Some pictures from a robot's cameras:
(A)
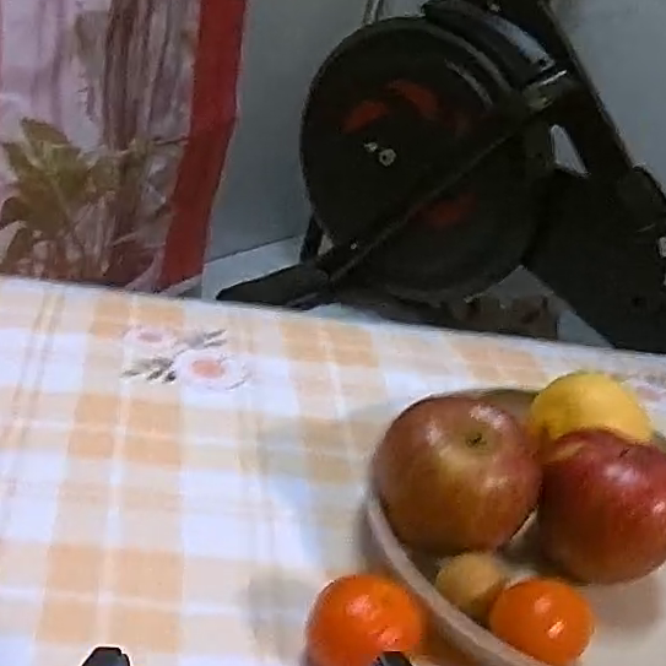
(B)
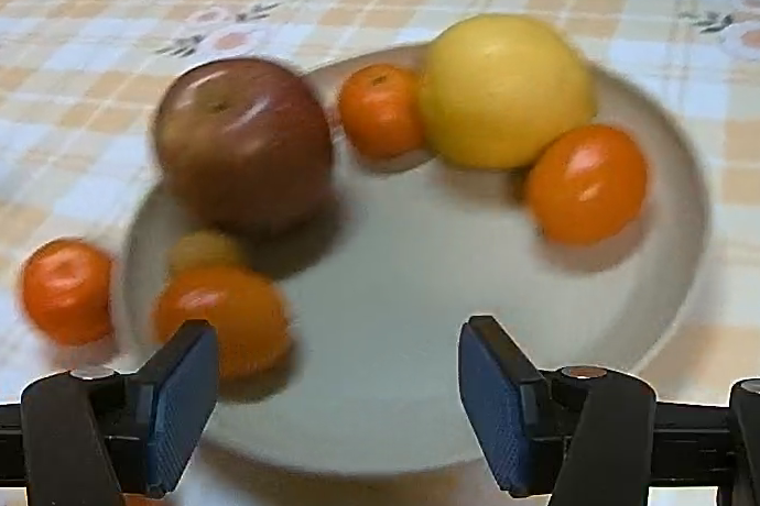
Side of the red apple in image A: right.
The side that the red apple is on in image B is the left.
